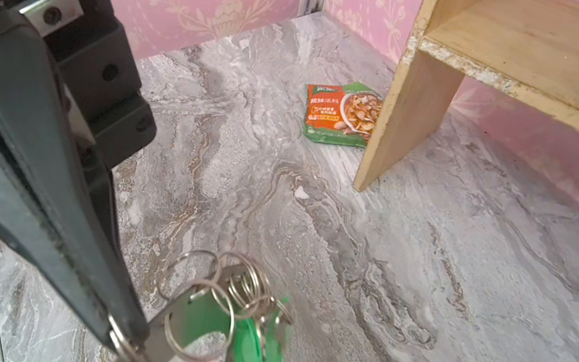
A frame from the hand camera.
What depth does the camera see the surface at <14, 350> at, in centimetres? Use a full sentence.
By my estimate, the surface at <14, 350> is 36.9 centimetres from the camera.
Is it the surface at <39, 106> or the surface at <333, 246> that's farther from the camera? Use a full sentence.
Measured from the camera, the farther of the surface at <39, 106> and the surface at <333, 246> is the surface at <333, 246>.
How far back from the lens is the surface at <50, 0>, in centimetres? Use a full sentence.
By my estimate, the surface at <50, 0> is 12.0 centimetres from the camera.
